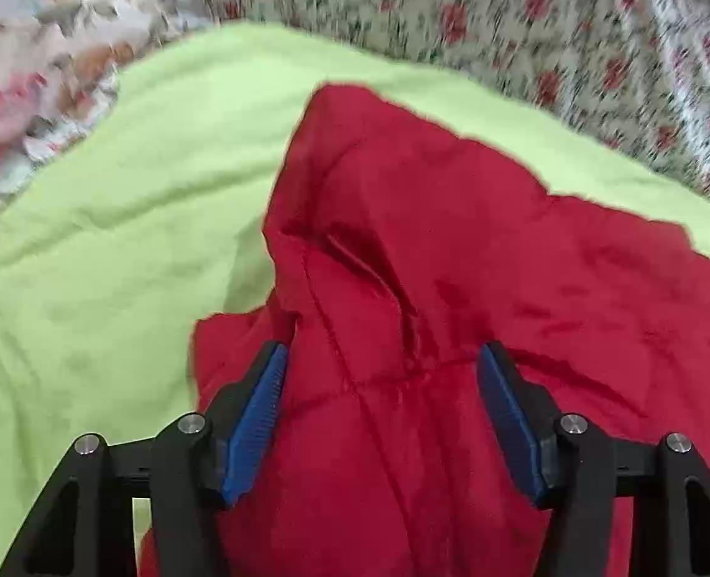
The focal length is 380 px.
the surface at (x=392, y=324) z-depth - 13.6cm.
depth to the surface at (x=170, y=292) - 22.3cm.
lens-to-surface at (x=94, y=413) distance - 17.1cm.
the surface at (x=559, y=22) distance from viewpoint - 30.7cm.
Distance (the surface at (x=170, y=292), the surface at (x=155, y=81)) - 22.7cm.
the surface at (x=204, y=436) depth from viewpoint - 7.2cm.
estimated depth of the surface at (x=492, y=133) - 35.7cm.
